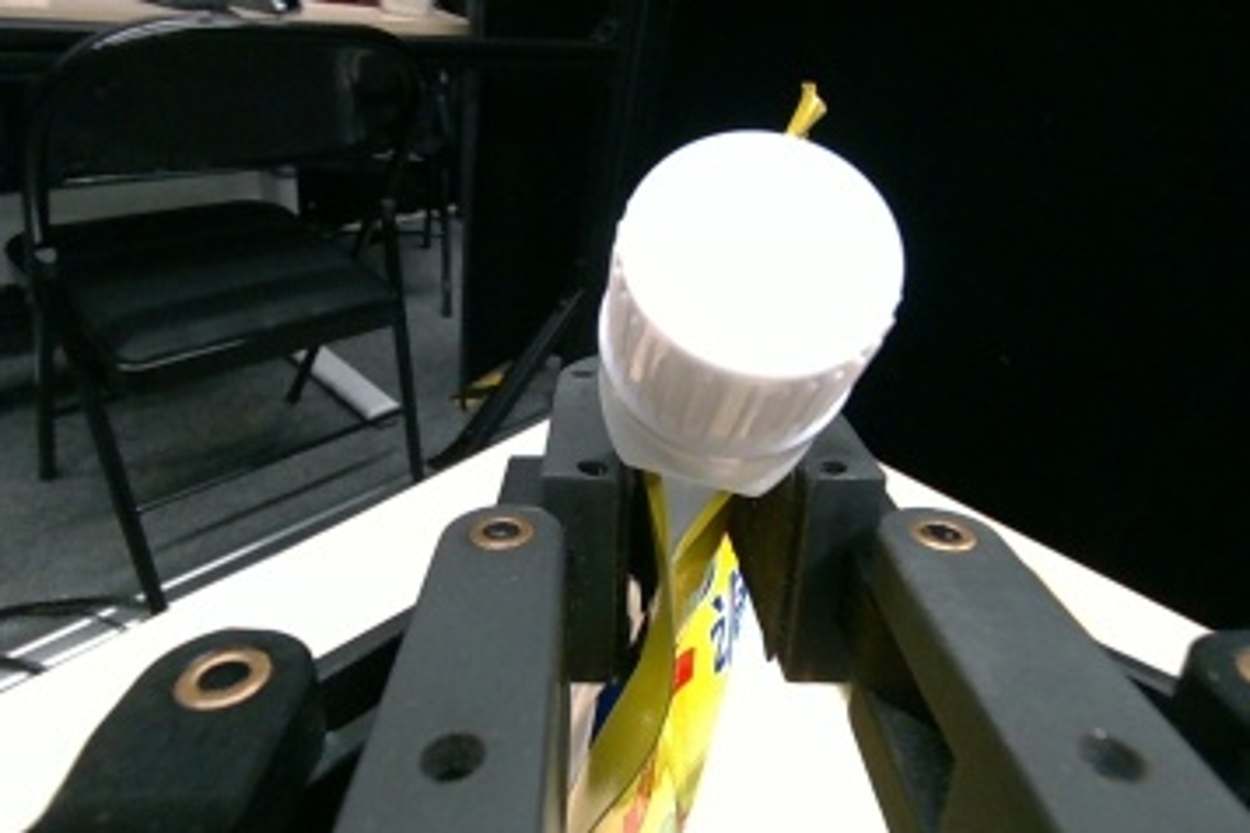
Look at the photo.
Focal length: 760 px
need width of the white cap
Use metres.
0.024 m

Please estimate the real-world length of the white cap, taking its longest visible dimension. Use metres.
0.034 m

Let me know the depth of the white cap. Use metres.
0.066 m

